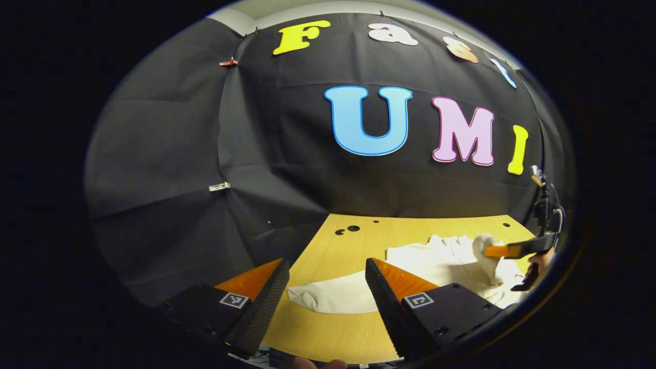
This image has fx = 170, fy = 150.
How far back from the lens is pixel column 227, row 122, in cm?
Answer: The depth is 53.2cm.
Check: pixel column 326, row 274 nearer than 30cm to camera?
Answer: No
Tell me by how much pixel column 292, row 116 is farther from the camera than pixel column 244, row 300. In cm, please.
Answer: 50.6cm more distance.
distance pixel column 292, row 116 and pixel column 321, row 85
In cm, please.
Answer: About 17.5cm, straight-line.
